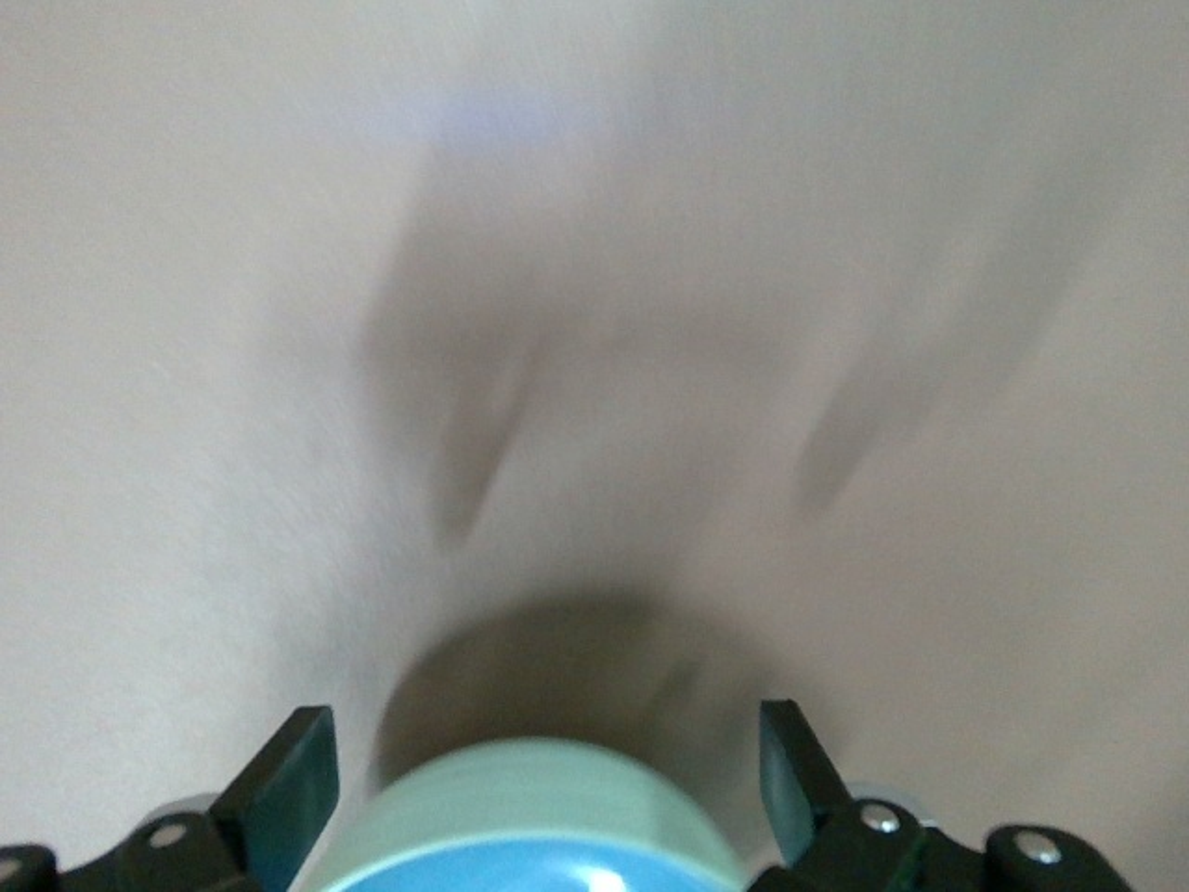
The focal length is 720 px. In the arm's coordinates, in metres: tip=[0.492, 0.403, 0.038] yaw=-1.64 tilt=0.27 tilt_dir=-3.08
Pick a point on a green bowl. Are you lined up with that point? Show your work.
Green bowl: pixel (522, 796)
Going straight down, the gripper lands at: (553, 611)
Error right in the picture: about -0.006 m
Error up in the picture: about -0.013 m
Picture right, in the arm's axes = (cos(yaw), sin(yaw)) = (cos(-1.64), sin(-1.64)) = (-0.069, -0.998)
Picture up, in the arm's axes = (-sin(yaw), cos(yaw)) = (0.998, -0.069)
Move = error right * picture right + error up * picture up = -0.006 * (-0.069, -0.998) + (-0.013) * (0.998, -0.069) = (-0.013, 0.007) m
Target = tip + move = (0.492, 0.403) + (-0.013, 0.007) = (0.479, 0.410) m
Length of the move = sqrt((-0.013)^2 + 0.007^2) = 0.015 m
Lined up (within 0.02 m)? 0.015 < 0.02, so yes
